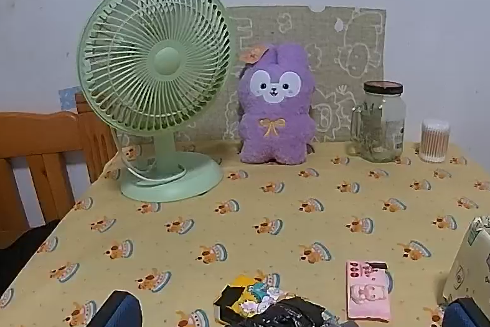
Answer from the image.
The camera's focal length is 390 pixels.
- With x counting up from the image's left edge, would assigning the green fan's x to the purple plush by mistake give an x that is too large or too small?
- Too small.
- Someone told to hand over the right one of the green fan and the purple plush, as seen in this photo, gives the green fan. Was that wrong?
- Yes.
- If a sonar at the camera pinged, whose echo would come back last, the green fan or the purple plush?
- The purple plush.
